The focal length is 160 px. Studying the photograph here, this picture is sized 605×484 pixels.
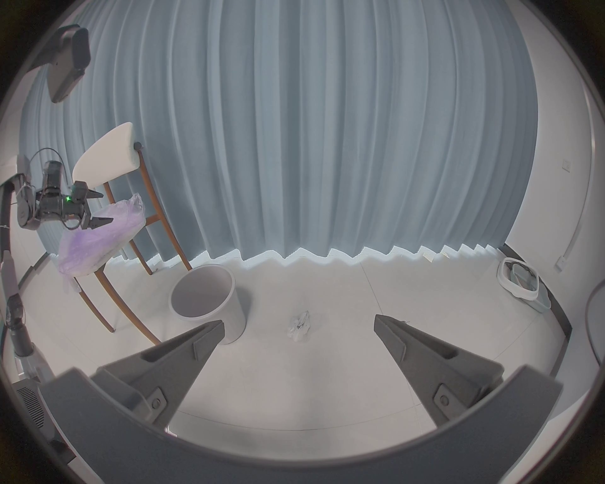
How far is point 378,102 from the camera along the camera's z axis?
18.29 inches

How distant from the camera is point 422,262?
2.879 ft

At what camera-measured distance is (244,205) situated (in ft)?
2.396

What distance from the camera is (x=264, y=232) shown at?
87.8cm

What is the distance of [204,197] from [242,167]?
0.242m

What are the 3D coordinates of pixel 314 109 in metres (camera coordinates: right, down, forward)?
(0.048, -0.526, 0.533)

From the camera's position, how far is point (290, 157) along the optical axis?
0.635m

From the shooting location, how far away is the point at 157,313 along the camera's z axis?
589 millimetres

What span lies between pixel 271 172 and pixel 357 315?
70.6 centimetres

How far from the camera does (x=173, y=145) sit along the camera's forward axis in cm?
58.1

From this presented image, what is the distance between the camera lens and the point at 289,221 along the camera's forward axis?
0.793 meters

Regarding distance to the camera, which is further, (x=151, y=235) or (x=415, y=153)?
(x=151, y=235)

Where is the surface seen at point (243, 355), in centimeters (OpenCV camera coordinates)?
(-20.8, 40.2, 49.5)

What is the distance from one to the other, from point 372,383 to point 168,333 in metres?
0.813

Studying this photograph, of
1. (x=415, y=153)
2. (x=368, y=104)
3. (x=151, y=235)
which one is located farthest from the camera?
(x=151, y=235)

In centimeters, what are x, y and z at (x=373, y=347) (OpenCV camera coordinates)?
(26.2, 38.1, 51.1)

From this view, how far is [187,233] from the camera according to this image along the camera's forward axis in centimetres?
81.3

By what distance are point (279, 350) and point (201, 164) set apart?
83.3 centimetres

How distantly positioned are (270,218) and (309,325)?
1.762ft

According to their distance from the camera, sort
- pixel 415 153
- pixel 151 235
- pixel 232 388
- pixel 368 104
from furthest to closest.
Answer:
1. pixel 151 235
2. pixel 415 153
3. pixel 368 104
4. pixel 232 388

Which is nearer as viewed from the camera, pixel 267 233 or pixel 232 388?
pixel 232 388

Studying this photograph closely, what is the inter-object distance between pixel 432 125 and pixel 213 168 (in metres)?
1.027

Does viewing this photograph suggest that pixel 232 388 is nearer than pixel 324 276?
Yes
